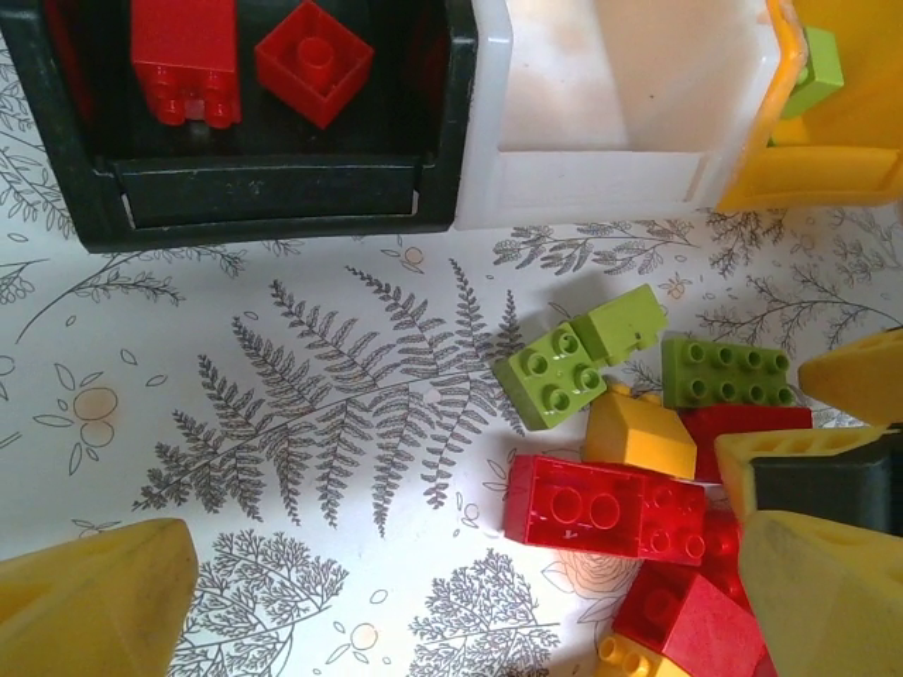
With pixel x growing to the right, is the light green plastic brick at (625, 325)'s x-coordinate smaller or larger than the gripper's in the camera image?
A. larger
B. smaller
-> A
With the camera turning rightward, would whatever is at the centre of the current view leave the shot earlier or later than the light green plastic brick at (625, 325)?
A. later
B. earlier
-> B
